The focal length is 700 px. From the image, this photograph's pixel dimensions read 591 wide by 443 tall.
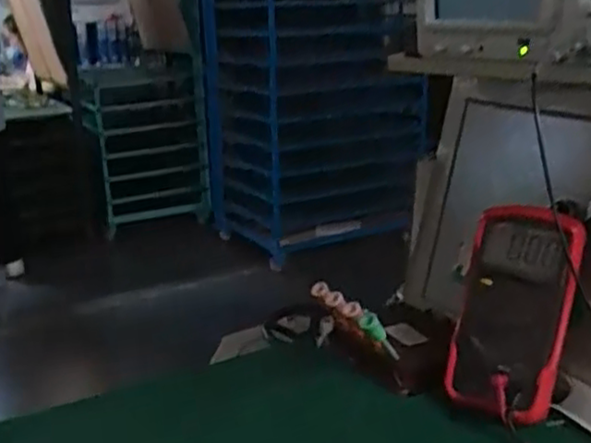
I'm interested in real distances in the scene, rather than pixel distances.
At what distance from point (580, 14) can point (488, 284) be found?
0.834 feet

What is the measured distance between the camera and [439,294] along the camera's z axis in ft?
2.863

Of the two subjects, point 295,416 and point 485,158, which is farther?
point 485,158

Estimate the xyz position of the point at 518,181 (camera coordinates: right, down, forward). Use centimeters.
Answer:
(25.8, -4.6, 82.7)

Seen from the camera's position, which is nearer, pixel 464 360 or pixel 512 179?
pixel 464 360

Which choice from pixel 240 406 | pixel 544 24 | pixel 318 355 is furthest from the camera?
pixel 318 355

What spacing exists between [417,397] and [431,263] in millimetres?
217

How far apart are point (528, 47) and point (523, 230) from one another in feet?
0.551

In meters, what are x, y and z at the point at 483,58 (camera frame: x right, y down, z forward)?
(0.181, -0.157, 0.692)

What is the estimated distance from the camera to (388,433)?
0.671 metres

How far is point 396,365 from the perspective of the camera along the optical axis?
0.737 m

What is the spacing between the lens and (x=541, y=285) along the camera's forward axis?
666 mm

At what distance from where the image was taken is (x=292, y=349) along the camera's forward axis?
818 mm

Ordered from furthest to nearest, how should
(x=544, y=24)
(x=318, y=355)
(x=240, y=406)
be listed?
(x=318, y=355) > (x=240, y=406) > (x=544, y=24)

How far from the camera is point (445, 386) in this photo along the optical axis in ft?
2.261

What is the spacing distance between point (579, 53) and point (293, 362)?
420mm

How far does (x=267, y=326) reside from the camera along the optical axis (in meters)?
1.170

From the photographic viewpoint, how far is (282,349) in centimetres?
81.3

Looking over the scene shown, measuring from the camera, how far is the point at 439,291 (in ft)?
2.857

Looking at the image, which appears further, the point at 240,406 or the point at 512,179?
the point at 512,179

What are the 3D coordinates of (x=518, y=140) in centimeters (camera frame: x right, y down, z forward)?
(24.7, -8.9, 79.3)

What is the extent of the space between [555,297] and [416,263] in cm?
24.9

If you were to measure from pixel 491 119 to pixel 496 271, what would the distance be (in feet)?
0.651
